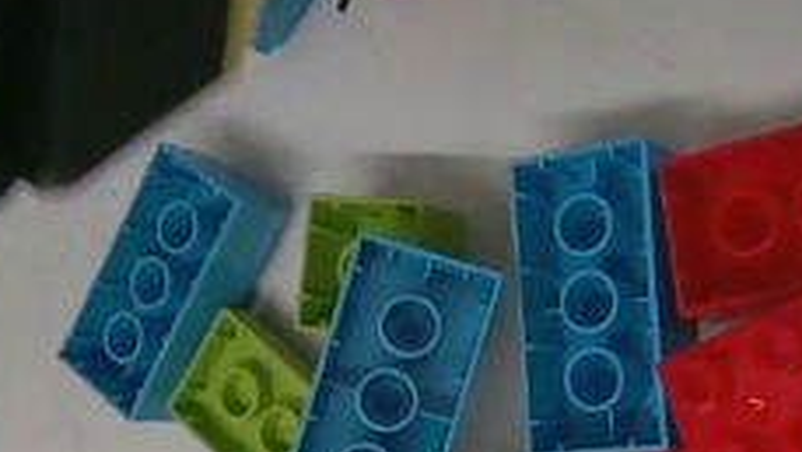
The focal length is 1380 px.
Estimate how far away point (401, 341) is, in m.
0.289
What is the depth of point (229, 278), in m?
0.341
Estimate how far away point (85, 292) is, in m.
0.385
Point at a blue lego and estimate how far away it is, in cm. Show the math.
Pixel: (190, 247)
Opposite edges: (112, 403), (230, 168)
Apparent size = √((230 - 112)² + (403 - 168)²) = 263 px
Physical size ≈ 6.8 cm
Distance from the camera = focal length × physical size / apparent size = 1380 × 6.8 / 263 = 35.7 cm
